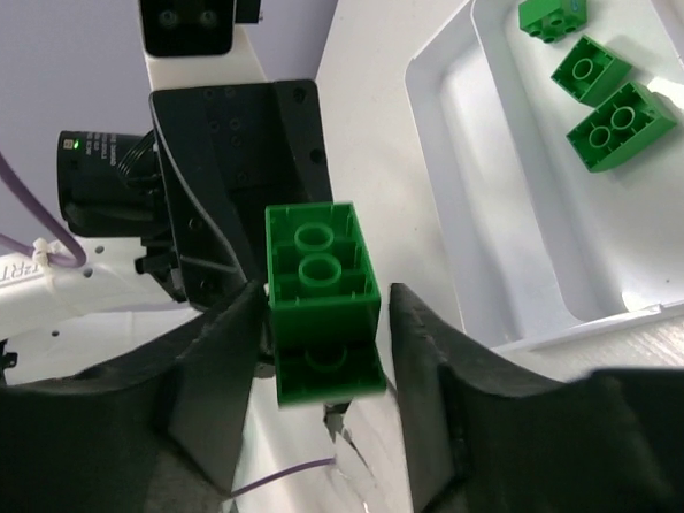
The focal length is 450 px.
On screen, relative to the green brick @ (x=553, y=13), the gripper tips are lower.
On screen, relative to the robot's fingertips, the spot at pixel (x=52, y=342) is lower.
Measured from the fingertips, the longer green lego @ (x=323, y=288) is 0.016 m away.
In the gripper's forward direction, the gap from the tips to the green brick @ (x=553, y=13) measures 0.225 m.
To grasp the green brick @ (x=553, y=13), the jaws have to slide right.
